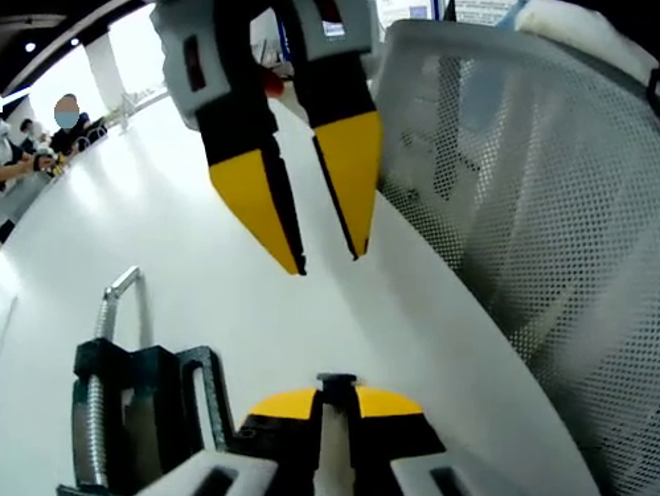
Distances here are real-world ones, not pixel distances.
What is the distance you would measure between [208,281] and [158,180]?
26.2 centimetres

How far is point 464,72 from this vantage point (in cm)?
16.3

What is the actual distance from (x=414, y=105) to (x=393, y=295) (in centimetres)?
15.8

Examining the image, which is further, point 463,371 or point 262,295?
point 262,295

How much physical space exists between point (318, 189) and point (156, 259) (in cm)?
16.1

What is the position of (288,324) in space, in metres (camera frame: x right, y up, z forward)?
(-0.024, -0.044, 0.155)

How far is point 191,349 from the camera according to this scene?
140 millimetres

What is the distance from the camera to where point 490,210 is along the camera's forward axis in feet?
0.595

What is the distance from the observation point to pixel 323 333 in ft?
0.485

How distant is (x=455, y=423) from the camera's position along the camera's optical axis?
0.333 feet

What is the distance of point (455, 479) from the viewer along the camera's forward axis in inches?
1.65

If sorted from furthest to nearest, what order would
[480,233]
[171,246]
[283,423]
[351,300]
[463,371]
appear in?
1. [171,246]
2. [480,233]
3. [351,300]
4. [463,371]
5. [283,423]

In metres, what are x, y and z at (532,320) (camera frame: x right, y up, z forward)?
(0.138, -0.048, 0.149)

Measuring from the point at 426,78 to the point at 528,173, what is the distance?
110 mm

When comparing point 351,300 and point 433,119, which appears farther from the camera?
point 433,119

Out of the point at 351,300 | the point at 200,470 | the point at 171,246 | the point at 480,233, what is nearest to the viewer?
the point at 200,470

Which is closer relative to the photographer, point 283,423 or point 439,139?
point 283,423

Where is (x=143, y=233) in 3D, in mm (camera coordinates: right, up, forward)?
(-202, 18, 253)

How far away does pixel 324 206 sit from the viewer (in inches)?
8.96

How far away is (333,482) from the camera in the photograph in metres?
0.091

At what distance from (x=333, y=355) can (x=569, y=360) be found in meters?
0.149

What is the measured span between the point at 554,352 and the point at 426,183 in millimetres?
162

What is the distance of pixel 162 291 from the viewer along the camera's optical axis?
18.8cm
